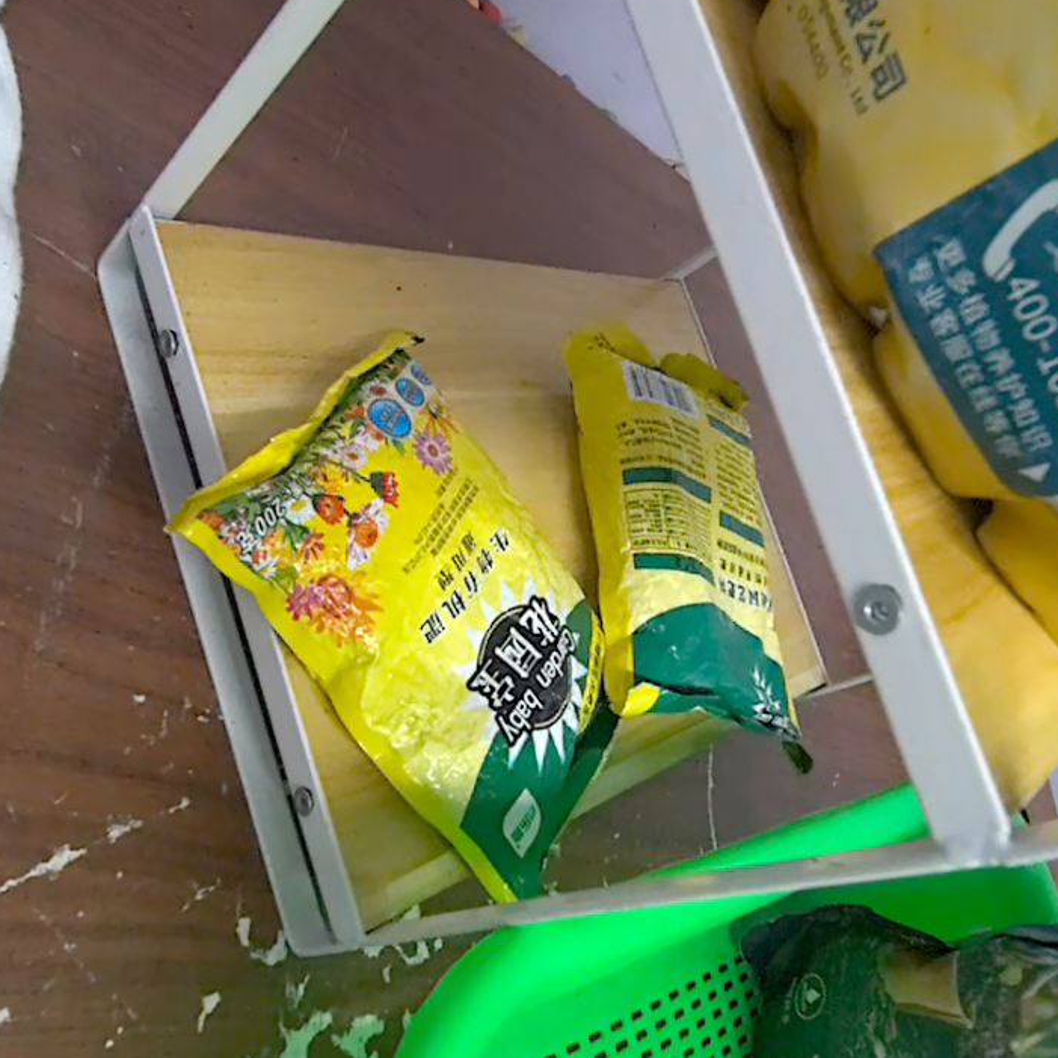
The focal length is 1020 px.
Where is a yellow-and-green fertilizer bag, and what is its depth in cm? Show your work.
Location: (667, 435)
Opposite edges: (642, 343), (706, 712)
Span in pixels = √((706 − 642)² + (712 − 343)²) = 375 px
Physical span ≈ 13.7 cm
Distance from the camera = focal length × physical span / span in pixels = 1020 × 13.7 / 375 = 37.3 cm
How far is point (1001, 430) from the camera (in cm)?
15.1
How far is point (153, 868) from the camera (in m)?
0.269
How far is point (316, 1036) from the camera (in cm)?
28.6
